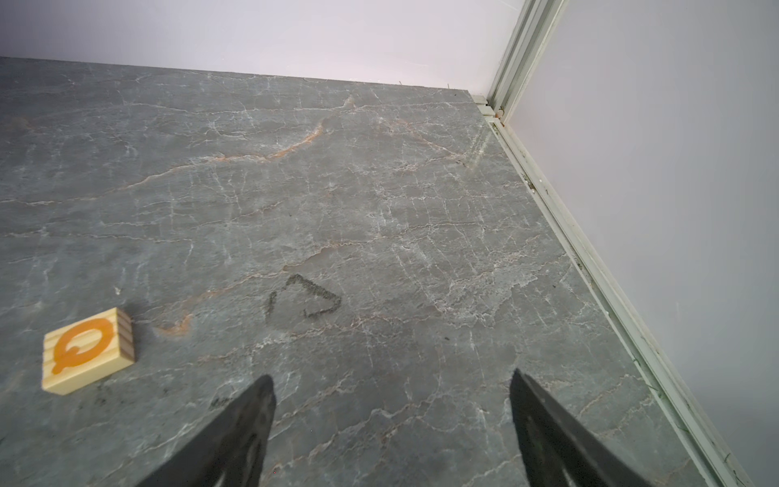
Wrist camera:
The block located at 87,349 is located 17 centimeters from the end effector's fingertips.
